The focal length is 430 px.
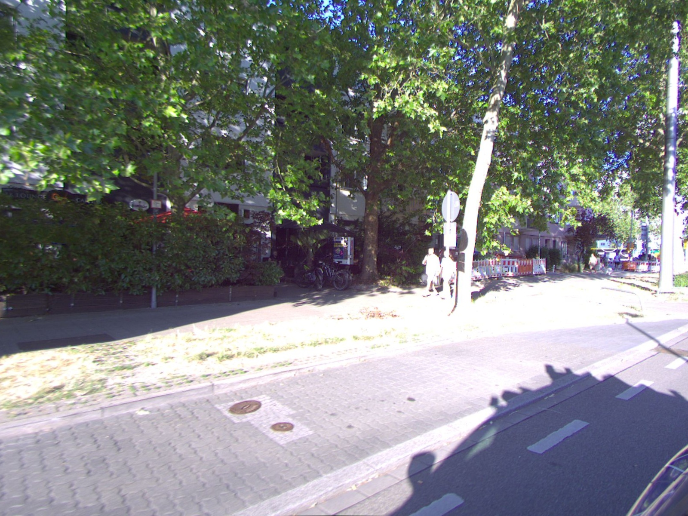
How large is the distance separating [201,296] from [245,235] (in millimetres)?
1938

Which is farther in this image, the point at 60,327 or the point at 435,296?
the point at 435,296

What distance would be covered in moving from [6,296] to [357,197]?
58.4 ft

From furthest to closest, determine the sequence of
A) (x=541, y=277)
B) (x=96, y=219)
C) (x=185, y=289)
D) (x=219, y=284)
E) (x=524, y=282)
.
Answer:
(x=541, y=277) → (x=524, y=282) → (x=219, y=284) → (x=185, y=289) → (x=96, y=219)

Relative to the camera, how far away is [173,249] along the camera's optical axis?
1024 cm

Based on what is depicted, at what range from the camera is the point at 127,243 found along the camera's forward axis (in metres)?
9.65

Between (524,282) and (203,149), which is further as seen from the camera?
(524,282)

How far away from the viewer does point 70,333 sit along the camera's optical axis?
7158mm

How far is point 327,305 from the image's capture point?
1171 centimetres

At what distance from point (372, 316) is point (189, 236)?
4990 millimetres

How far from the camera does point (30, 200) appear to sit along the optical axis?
838 centimetres

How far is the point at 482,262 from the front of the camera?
21637 mm

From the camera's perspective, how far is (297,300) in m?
12.5

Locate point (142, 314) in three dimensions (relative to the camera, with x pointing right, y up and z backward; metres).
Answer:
(-4.42, -1.18, -9.30)

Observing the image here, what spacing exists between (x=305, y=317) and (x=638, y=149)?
25967 mm

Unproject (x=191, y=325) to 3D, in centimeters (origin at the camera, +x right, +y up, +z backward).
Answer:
(-291, -124, -808)

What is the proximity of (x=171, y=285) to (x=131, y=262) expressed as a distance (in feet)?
3.99

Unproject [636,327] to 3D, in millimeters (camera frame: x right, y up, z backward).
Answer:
(5860, -1331, -8697)

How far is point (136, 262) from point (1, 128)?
4.59m

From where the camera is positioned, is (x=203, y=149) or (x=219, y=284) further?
(x=219, y=284)

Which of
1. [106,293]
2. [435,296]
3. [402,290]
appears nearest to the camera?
[106,293]

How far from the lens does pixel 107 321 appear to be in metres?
8.43

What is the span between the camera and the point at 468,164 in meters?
13.1
